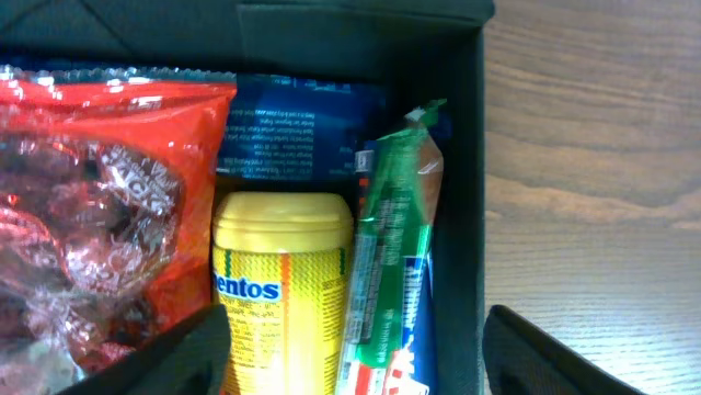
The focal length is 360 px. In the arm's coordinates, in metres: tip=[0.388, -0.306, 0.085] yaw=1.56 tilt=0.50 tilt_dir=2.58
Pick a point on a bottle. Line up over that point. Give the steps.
Bottle: at (283, 232)
Spot straight below the gripper: (322, 284)
Gap right in the picture ≈ -0.015 m
Gap up in the picture ≈ 0.020 m
Picture right, in the arm's axes = (cos(yaw), sin(yaw)) = (cos(1.56), sin(1.56)) = (0.011, 1.000)
Picture up, in the arm's axes = (-sin(yaw), cos(yaw)) = (-1.000, 0.011)
Move = gap right × picture right + gap up × picture up = -0.015 × (0.011, 1.000) + 0.020 × (-1.000, 0.011) = (-0.020, -0.015) m
Goal = tip + move = (0.388, -0.306) + (-0.020, -0.015) = (0.368, -0.321) m
Length of the move = √((-0.020)² + (-0.015)²) = 0.025 m
Lined up to begin with (within 0.02 m)? 0.025 ≥ 0.02, so no
